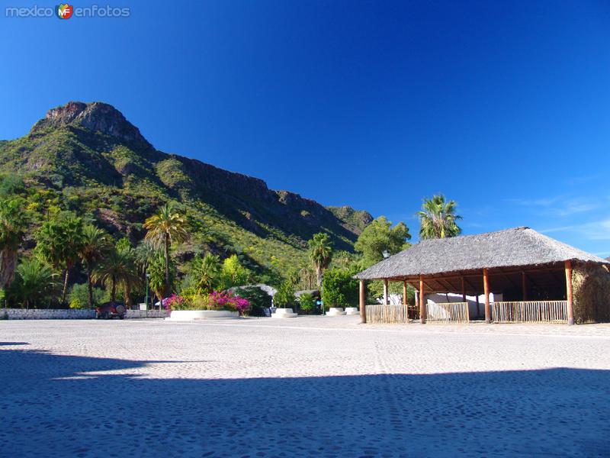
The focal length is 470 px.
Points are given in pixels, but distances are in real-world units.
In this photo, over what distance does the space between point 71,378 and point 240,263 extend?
6853cm

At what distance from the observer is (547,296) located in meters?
29.4

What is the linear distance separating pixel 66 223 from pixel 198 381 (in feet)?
135

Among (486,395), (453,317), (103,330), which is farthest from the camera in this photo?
(453,317)

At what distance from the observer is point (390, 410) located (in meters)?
5.05

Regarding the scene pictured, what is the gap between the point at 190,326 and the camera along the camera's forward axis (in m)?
25.1

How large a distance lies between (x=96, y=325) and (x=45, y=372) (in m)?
19.6

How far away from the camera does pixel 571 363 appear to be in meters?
8.88

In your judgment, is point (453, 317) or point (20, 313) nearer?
point (453, 317)

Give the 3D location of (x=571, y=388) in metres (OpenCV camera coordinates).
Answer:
(3.55, 2.13, 6.22)

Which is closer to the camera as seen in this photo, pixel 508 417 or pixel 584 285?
pixel 508 417

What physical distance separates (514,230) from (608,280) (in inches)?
204

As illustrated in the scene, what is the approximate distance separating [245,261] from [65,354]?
69052mm

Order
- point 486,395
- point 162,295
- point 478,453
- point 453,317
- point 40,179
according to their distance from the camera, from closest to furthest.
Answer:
point 478,453 < point 486,395 < point 453,317 < point 162,295 < point 40,179

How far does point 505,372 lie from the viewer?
7668 millimetres

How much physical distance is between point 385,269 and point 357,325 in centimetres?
451

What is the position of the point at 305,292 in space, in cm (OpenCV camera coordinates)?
(5, 816, 5981)

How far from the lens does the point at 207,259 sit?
55094mm

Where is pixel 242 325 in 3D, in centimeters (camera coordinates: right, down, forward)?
(-345, 529, 2559)

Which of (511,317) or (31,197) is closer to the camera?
(511,317)

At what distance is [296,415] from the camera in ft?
15.7

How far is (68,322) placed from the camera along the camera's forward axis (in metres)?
30.4

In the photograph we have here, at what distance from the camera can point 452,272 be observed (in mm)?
26500
